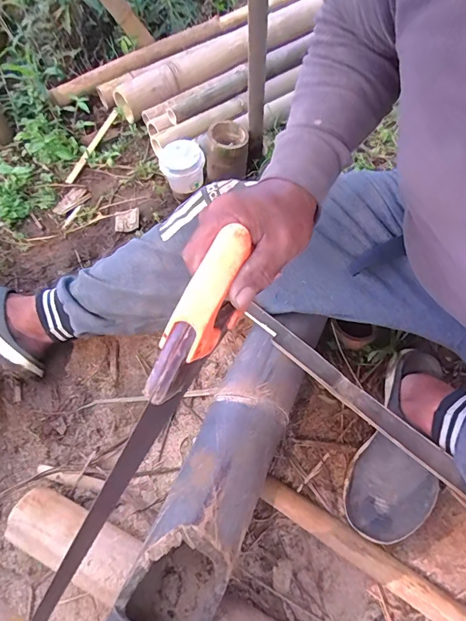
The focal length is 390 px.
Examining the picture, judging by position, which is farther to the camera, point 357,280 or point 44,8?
point 44,8

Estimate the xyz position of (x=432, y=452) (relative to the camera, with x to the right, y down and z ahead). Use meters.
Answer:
(0.235, 0.168, 0.454)

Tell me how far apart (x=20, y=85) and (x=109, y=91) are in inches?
8.05

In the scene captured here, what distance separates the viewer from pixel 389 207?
18.89 inches

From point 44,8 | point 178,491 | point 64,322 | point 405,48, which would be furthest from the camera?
point 44,8

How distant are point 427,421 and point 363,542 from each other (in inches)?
6.94

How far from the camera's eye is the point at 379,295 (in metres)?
0.461

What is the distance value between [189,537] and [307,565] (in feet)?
0.652

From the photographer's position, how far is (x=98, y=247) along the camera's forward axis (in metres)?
0.803

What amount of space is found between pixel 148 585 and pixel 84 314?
37.4cm

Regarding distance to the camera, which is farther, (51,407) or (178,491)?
(51,407)

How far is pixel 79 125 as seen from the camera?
3.130 ft

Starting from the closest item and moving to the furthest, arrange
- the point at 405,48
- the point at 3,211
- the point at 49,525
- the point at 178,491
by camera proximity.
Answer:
the point at 405,48 → the point at 178,491 → the point at 49,525 → the point at 3,211

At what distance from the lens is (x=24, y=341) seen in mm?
644

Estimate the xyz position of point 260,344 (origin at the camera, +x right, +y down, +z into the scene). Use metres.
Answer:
(0.037, 0.045, 0.524)

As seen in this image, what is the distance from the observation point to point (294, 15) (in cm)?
106.5

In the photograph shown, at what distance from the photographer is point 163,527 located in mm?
408

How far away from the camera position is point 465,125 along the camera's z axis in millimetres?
214

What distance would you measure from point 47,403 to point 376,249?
54.8cm

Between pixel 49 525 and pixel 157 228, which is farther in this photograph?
pixel 157 228

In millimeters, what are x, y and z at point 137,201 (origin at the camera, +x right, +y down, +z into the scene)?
(-205, -235, 851)

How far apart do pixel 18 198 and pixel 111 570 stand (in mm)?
756

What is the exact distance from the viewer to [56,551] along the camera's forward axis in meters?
0.470
